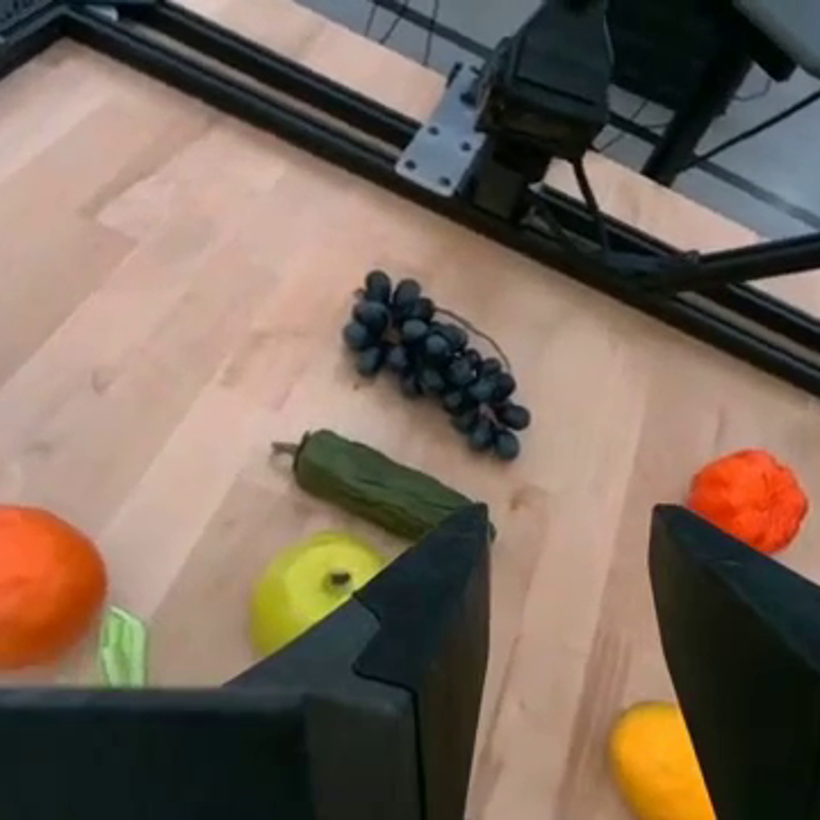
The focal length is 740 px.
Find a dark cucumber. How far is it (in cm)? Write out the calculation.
Location: (390, 493)
Opposite edges: (355, 512), (382, 455)
Size in the image = √((382 − 355)² + (512 − 455)²) = 63 px
Actual size ≈ 3.7 cm
Distance = focal length × actual size / size in the image = 740 × 3.7 / 63 = 43.5 cm
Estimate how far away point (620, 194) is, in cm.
70.1
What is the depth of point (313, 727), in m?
0.040
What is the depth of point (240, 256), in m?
0.522
